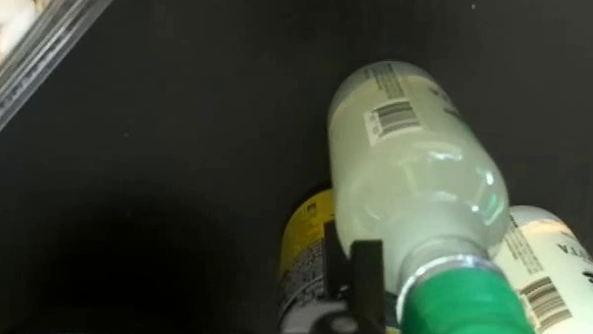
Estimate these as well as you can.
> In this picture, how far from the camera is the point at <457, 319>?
approximately 13.3cm
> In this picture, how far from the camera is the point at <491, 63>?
approximately 27.4cm
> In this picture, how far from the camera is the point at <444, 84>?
approximately 27.8cm
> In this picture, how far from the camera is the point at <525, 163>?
approximately 28.9cm
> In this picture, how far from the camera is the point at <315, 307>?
approximately 21.4cm
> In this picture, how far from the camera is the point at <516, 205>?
approximately 29.6cm
